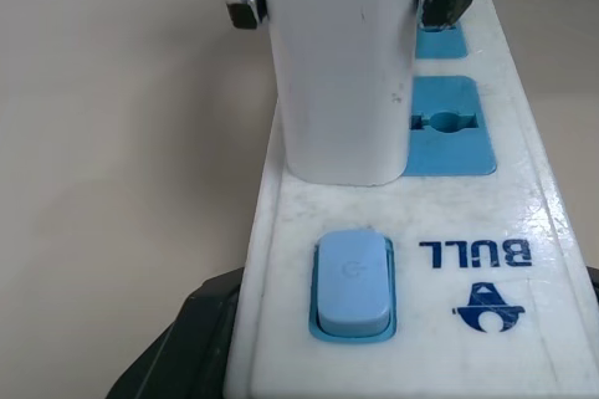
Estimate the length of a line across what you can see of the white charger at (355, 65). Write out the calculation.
Real size ≈ 2.2 cm
Opposite edges: (275, 65), (411, 65)
Size in the image = 411 - 275 = 136 px
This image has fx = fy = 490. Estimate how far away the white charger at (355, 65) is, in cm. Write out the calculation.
Distance from the camera = focal length × real size / size in the image = 490 × 2.2 / 136 = 7.9 cm
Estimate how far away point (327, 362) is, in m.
0.069
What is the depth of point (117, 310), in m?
0.110
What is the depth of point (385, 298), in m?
0.072
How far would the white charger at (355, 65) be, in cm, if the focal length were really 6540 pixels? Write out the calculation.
Distance from the camera = focal length × real size / size in the image = 6540 × 2.2 / 136 = 105.8 cm
